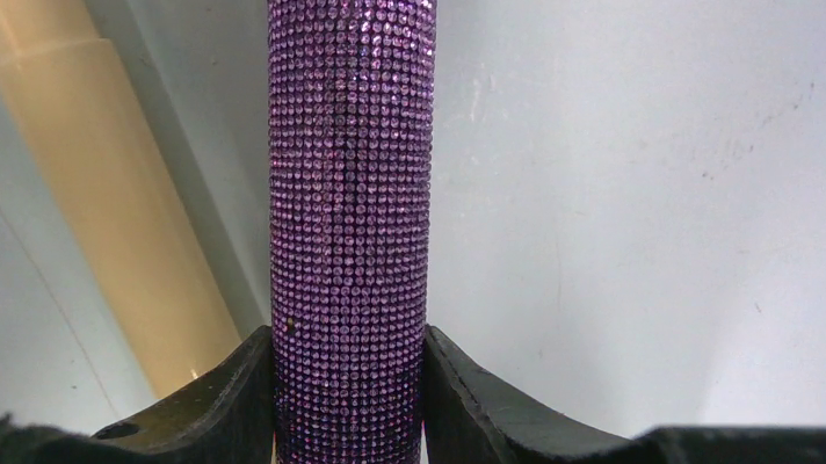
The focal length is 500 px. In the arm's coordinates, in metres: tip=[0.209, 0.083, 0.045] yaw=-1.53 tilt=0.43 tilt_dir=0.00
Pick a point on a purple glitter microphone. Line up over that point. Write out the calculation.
Purple glitter microphone: pixel (353, 220)
Spot straight below the gripper: (350, 337)
Gap right in the picture ≈ 0.001 m
Gap up in the picture ≈ 0.045 m
Picture right, in the arm's axes = (cos(yaw), sin(yaw)) = (cos(-1.53), sin(-1.53)) = (0.041, -0.999)
Picture up, in the arm's axes = (-sin(yaw), cos(yaw)) = (0.999, 0.041)
Move = gap right × picture right + gap up × picture up = 0.001 × (0.041, -0.999) + 0.045 × (0.999, 0.041) = (0.045, 0.001) m
Target = tip + move = (0.209, 0.083) + (0.045, 0.001) = (0.254, 0.084) m
Distance to move = √(0.045² + 0.001²) = 0.045 m
Lined up to begin with (within 0.02 m)? 0.045 ≥ 0.02, so no
